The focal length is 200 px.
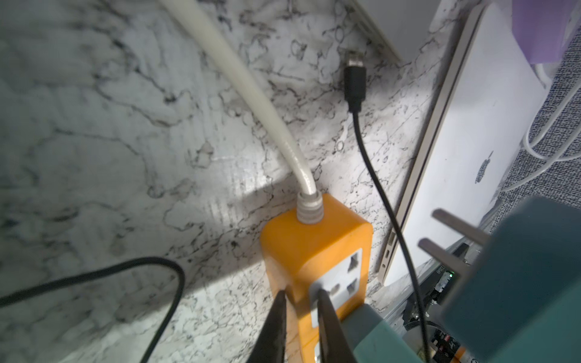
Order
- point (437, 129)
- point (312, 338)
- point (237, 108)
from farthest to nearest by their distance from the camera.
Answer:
point (437, 129)
point (312, 338)
point (237, 108)

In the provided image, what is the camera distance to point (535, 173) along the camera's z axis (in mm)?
395

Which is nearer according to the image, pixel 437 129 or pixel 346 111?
pixel 346 111

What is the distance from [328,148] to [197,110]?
0.058 m

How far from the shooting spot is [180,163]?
0.063m

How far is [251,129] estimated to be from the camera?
0.235 ft

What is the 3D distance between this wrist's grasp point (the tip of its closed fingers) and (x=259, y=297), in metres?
0.025

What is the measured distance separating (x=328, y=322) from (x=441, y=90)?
0.144 m

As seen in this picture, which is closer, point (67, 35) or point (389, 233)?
point (67, 35)

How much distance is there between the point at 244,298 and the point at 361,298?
0.061m

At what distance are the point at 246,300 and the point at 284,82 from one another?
3.84 inches

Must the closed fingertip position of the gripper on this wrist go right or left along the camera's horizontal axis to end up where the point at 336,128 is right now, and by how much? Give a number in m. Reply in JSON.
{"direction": "right", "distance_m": 0.018}

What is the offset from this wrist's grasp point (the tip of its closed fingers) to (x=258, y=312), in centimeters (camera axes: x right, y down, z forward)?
(-2.1, 1.6, 1.8)

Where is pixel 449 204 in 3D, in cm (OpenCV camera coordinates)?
(15.0, 1.8, 19.8)

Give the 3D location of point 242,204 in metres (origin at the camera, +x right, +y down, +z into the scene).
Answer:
(-0.021, 0.007, 0.081)

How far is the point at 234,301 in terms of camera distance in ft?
0.326

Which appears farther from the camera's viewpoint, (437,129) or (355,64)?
(437,129)

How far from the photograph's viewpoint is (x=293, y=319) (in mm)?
85

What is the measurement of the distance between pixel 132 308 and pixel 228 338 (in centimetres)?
5.4

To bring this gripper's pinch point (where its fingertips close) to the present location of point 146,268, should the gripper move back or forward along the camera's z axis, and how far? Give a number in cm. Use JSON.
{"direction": "back", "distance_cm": 2.5}

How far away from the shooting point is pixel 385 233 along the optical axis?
17.3cm

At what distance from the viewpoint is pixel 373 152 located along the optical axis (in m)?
0.119

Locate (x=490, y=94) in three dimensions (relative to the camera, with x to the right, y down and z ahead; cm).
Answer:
(14.6, -6.4, 15.2)

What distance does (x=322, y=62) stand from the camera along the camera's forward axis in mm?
78

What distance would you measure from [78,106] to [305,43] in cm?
6.6

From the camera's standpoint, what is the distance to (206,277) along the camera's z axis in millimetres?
85

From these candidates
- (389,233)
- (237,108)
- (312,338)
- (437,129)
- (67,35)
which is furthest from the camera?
(389,233)
